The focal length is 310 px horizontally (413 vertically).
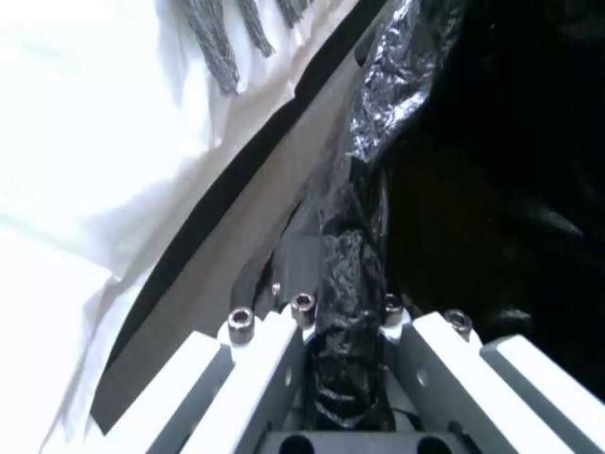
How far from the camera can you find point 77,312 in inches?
9.11

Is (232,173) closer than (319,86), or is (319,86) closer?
(232,173)

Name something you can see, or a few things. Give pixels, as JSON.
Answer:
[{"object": "folded black bag", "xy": [346, 296]}]

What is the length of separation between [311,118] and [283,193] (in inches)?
5.23

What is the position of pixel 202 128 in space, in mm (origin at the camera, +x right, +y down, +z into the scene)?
(-112, -83, 332)

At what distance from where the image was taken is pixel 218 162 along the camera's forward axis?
15.17 inches

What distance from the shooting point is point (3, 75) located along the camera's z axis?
203mm

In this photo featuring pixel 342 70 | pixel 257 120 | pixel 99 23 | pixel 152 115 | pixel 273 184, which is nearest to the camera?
pixel 99 23

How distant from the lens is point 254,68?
0.377 metres

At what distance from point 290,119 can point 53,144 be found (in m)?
0.401

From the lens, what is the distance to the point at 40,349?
0.668ft

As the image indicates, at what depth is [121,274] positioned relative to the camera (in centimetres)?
28.2

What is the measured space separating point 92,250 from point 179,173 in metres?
0.100

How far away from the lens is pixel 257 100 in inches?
15.87

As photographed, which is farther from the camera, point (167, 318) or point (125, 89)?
point (167, 318)

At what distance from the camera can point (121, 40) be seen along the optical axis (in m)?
0.256

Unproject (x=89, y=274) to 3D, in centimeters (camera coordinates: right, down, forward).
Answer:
(-17.6, 2.7, 24.7)

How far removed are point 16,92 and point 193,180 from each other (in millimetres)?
161
